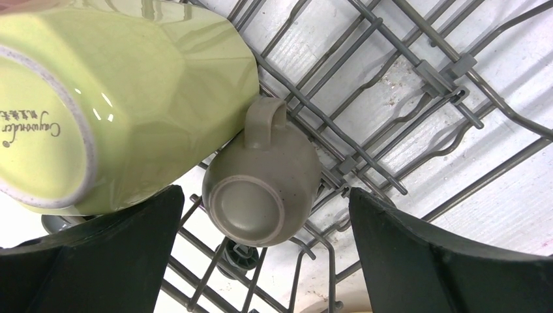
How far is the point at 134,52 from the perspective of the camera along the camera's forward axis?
85mm

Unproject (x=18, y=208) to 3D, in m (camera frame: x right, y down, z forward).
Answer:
(-0.243, 0.046, 0.264)

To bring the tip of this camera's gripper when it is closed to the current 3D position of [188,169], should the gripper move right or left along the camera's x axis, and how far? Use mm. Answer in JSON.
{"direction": "left", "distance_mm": 31}

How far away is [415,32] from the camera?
151mm

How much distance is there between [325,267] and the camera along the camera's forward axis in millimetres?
225

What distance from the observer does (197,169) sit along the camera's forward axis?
21.0cm

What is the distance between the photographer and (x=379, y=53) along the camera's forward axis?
6.25 inches

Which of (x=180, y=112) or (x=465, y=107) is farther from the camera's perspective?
(x=465, y=107)

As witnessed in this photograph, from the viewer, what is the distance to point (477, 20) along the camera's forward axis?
14.5cm

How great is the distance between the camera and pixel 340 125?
0.179 m

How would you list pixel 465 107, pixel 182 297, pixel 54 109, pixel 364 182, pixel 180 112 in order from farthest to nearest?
1. pixel 364 182
2. pixel 465 107
3. pixel 182 297
4. pixel 180 112
5. pixel 54 109

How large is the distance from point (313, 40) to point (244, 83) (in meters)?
0.049

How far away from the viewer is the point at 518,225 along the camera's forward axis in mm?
184

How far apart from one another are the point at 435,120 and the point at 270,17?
115mm

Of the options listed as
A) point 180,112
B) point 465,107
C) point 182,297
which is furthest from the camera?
point 465,107

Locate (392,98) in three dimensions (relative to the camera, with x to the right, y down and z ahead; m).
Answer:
(0.070, -0.036, 0.167)

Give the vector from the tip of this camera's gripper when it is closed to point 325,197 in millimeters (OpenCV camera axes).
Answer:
(41, 9, 51)

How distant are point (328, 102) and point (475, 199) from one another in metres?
0.116

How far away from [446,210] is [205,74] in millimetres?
176

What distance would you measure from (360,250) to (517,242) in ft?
0.457

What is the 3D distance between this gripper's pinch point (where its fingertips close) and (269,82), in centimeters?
7.1

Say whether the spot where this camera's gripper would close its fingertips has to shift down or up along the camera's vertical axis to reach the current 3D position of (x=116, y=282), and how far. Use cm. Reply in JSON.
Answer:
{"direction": "down", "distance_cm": 2.2}

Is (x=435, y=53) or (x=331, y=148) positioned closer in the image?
(x=435, y=53)

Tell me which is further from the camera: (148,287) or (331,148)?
(331,148)

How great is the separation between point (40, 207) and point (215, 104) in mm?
70

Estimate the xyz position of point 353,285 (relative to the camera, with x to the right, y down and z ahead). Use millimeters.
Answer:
(64, 102, 228)

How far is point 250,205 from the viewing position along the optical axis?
0.138m
